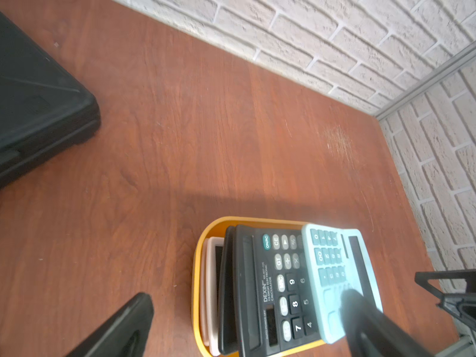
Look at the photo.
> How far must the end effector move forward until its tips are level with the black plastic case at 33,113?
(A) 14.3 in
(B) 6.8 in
(B)
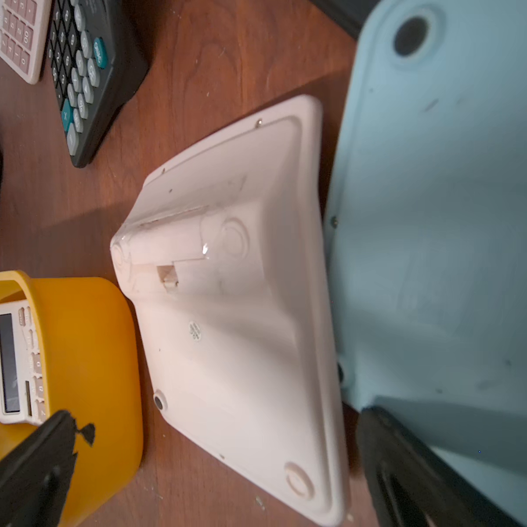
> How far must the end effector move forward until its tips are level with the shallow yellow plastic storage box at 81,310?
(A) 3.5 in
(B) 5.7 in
(A)
